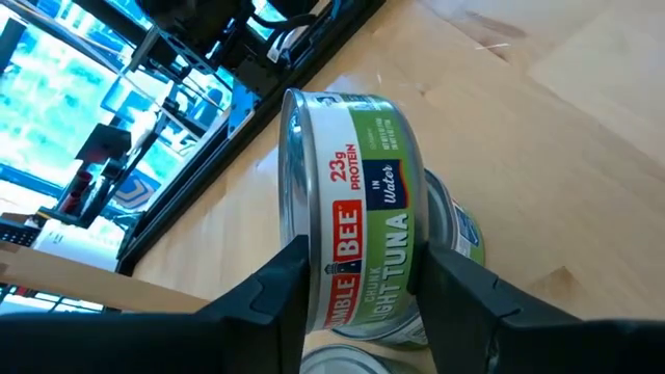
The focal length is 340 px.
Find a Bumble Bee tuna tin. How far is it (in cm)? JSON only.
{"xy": [351, 170], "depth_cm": 8.7}
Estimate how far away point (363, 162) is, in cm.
8.9
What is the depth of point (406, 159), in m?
0.09
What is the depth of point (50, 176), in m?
3.21
